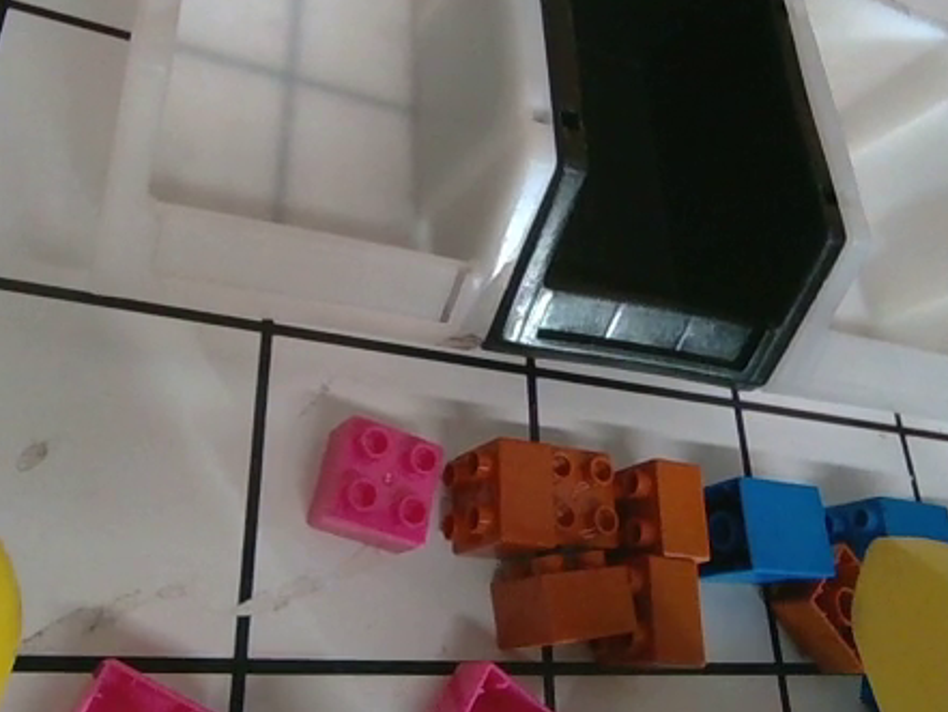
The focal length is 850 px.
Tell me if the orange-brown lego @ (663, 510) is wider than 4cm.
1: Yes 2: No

2

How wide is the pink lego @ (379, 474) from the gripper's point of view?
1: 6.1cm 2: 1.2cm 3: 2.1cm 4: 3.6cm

4

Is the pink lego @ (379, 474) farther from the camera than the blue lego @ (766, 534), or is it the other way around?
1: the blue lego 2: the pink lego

1

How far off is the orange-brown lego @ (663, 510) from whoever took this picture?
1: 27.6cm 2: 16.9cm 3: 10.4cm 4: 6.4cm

1

